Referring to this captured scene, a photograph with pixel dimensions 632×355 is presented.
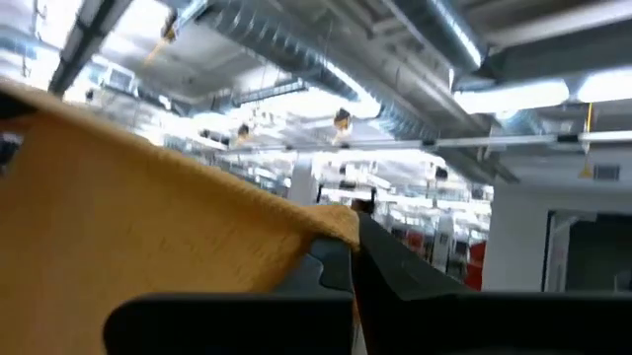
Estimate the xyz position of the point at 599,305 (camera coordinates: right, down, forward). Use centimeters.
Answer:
(3.1, 1.4, 3.5)

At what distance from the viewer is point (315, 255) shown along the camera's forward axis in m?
0.073

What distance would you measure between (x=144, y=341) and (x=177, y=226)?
95 mm

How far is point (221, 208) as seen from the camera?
11.6 cm

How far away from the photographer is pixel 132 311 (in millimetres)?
33

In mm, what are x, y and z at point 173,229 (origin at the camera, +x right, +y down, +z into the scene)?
(-55, 20, 123)

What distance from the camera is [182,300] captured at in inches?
1.33

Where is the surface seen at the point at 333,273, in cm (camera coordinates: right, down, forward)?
(0.4, 2.0, 6.5)

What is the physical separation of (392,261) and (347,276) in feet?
0.040

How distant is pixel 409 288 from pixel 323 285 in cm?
1.6

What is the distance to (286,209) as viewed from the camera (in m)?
0.105

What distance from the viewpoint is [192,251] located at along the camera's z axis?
119mm

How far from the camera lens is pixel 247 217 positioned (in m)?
0.111

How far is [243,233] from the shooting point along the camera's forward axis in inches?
4.39

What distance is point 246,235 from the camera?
0.111m
